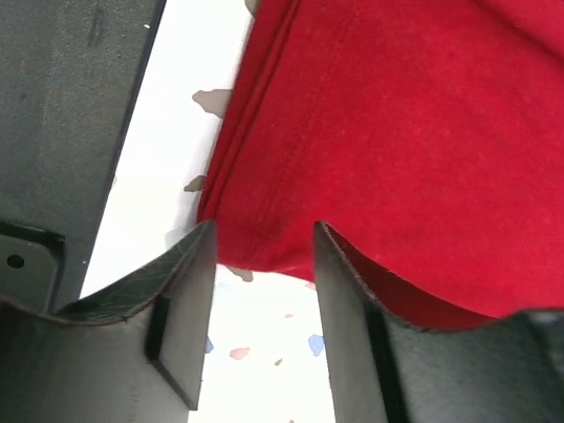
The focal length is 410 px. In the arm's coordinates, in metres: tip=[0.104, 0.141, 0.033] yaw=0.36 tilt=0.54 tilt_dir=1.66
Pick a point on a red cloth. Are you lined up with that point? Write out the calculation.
Red cloth: at (411, 111)
Spot straight below the gripper: (254, 203)
Offset right in the picture ≈ 0.066 m
Offset up in the picture ≈ 0.036 m
Picture right, in the arm's axes = (cos(yaw), sin(yaw)) = (cos(0.36), sin(0.36)) = (0.936, 0.352)
Picture up, in the arm's axes = (-sin(yaw), cos(yaw)) = (-0.352, 0.936)
Move = offset right × picture right + offset up × picture up = 0.066 × (0.936, 0.352) + 0.036 × (-0.352, 0.936) = (0.049, 0.057) m
Goal = tip + move = (0.104, 0.141) + (0.049, 0.057) = (0.153, 0.198) m
Distance to move = √(0.049² + 0.057²) = 0.075 m
Lined up (within 0.02 m)? 0.075 ≥ 0.02, so no
